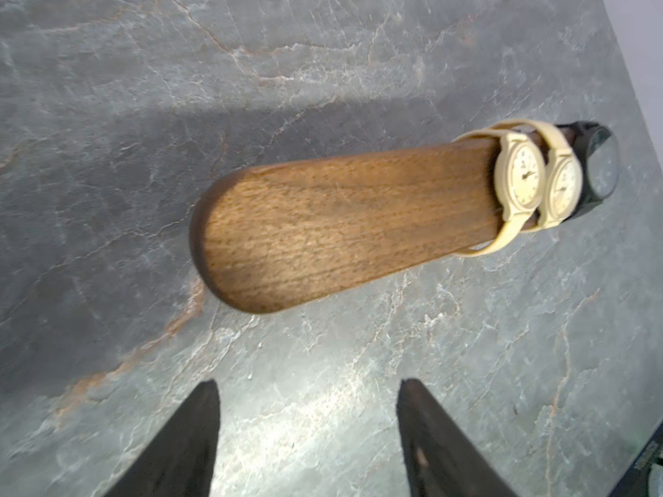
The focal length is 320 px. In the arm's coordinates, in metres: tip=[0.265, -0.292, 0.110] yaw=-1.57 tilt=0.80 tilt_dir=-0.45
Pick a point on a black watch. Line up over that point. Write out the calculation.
Black watch: at (600, 167)
Where the gripper would land: (235, 353)
Error right in the picture: about 0.184 m
Error up in the picture: about 0.095 m
Picture right, in the arm's axes = (cos(yaw), sin(yaw)) = (cos(-1.57), sin(-1.57)) = (0.001, -1.000)
Picture up, in the arm's axes = (-sin(yaw), cos(yaw)) = (1.000, 0.001)
Move = error right * picture right + error up * picture up = 0.184 * (0.001, -1.000) + 0.095 * (1.000, 0.001) = (0.095, -0.184) m
Goal = tip + move = (0.265, -0.292) + (0.095, -0.184) = (0.360, -0.476) m
Distance to move = sqrt(0.095^2 + (-0.184)^2) = 0.207 m
Lined up before the move (within 0.02 m)? 0.207 >= 0.02, so no
